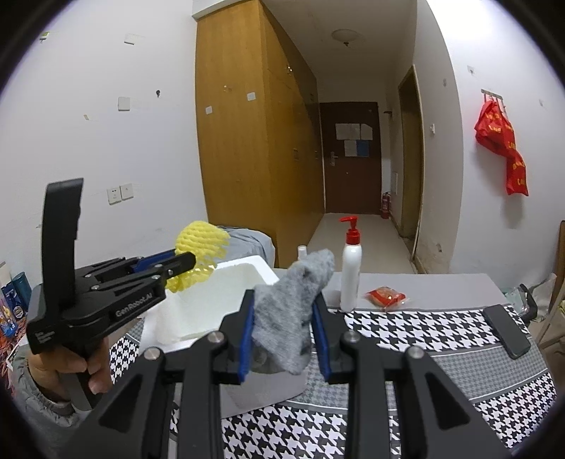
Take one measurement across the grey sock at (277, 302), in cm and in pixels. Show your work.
Physical size ~ 2.8 cm
Endpoints: (254, 296), (311, 312)
Size in the image = sqrt((311 - 254)**2 + (312 - 296)**2) = 59 px
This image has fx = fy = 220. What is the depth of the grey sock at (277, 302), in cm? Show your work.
Distance = focal length * physical size / size in the image = 220 * 2.8 / 59 = 10.4 cm
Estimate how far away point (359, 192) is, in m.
3.623
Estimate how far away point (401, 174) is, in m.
2.511
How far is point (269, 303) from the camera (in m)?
0.096
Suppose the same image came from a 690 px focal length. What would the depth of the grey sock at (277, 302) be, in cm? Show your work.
Distance = focal length * physical size / size in the image = 690 * 2.8 / 59 = 32.7 cm
